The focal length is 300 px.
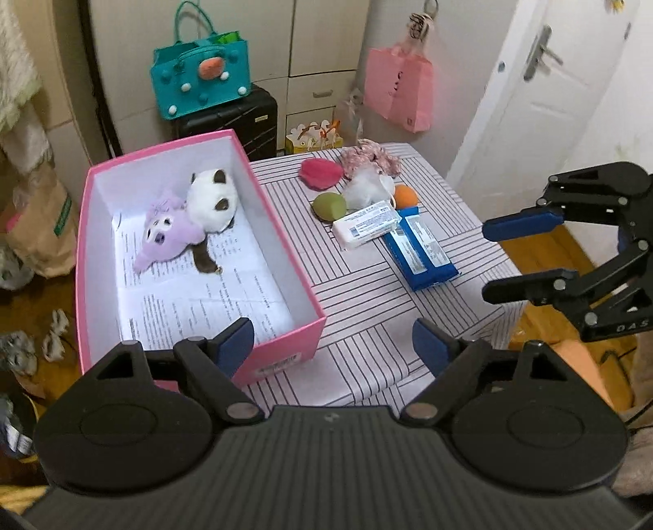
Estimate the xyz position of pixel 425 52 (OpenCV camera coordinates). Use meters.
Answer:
(0.328, -0.689, 0.854)

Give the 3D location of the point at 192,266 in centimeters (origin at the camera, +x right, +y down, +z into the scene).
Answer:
(-17.3, 1.8, 35.6)

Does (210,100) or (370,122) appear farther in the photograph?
(370,122)

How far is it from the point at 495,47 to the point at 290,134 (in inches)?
37.67

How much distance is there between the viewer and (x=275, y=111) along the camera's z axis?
944 mm

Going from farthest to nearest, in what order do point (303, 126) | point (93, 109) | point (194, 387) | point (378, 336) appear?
point (303, 126), point (93, 109), point (378, 336), point (194, 387)

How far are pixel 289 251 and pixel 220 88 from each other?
2.561 ft

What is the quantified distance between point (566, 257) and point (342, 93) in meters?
1.567

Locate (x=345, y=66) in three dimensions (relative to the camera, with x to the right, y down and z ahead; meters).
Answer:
(0.067, -0.821, 1.177)

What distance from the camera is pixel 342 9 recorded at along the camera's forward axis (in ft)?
3.047

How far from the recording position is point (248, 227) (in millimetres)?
402

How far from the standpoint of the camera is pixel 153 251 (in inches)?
12.86

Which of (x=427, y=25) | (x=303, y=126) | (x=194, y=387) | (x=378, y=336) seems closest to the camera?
(x=194, y=387)

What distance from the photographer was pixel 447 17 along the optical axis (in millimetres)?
720

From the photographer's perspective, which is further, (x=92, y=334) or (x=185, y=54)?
(x=185, y=54)

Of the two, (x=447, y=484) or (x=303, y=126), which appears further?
(x=303, y=126)

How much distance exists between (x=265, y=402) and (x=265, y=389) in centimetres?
1.4

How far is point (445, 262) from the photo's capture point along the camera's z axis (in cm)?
40.4

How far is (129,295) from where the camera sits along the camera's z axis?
31.5cm

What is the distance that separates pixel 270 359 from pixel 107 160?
133.2 cm

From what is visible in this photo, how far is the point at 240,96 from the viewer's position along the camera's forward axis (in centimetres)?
85.2

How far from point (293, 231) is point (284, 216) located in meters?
0.031

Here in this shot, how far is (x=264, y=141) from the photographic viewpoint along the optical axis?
1.008m
